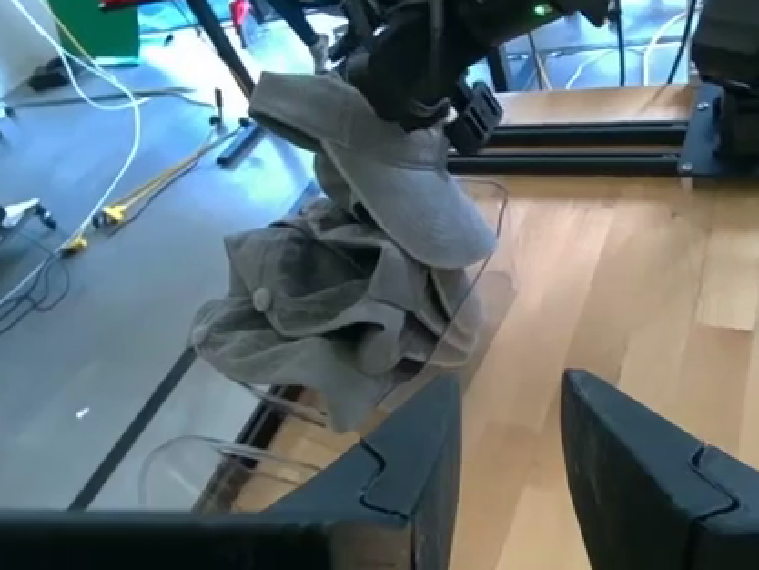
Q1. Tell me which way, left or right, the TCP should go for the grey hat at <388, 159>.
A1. Left

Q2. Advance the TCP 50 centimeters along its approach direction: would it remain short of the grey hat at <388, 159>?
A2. No

